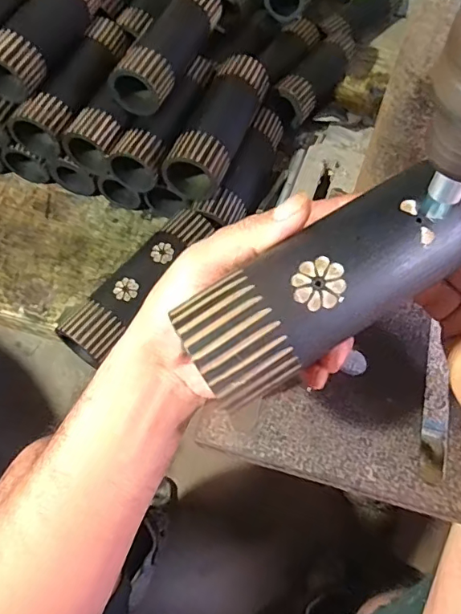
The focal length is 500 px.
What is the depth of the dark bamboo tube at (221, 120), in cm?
54.4
